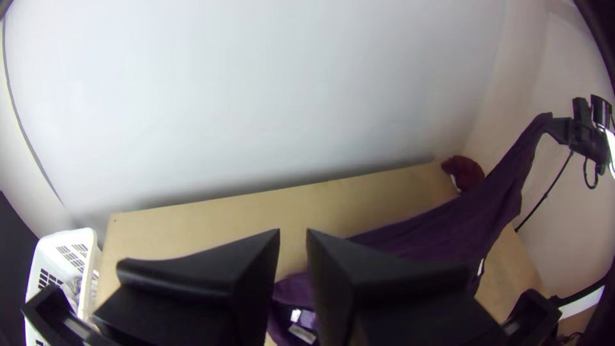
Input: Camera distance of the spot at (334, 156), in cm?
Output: 69.5 cm
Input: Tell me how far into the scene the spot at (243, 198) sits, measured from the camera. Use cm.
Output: 54.2 cm
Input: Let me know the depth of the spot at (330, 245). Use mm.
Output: 71 mm
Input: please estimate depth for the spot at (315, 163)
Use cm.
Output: 69.5 cm
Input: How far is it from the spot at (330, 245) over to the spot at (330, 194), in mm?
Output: 505 mm
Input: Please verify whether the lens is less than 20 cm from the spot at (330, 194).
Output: no
